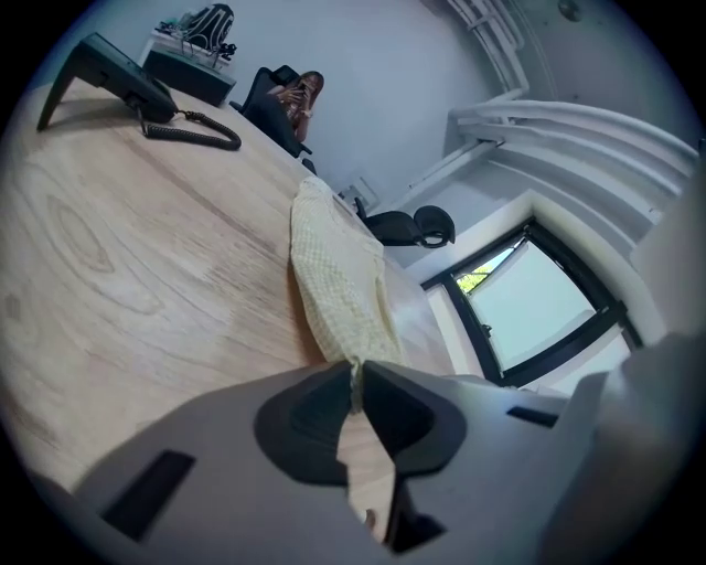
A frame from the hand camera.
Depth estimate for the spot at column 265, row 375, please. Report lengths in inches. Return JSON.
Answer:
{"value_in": 4.3}
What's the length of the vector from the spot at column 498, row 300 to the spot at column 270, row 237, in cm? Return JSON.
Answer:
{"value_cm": 155.5}
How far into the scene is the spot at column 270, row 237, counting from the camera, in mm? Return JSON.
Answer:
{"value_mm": 190}
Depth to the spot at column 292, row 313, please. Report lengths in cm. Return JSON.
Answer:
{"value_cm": 16.2}
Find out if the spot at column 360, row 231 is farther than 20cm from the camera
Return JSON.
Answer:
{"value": true}
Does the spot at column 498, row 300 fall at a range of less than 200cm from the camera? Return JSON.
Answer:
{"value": true}
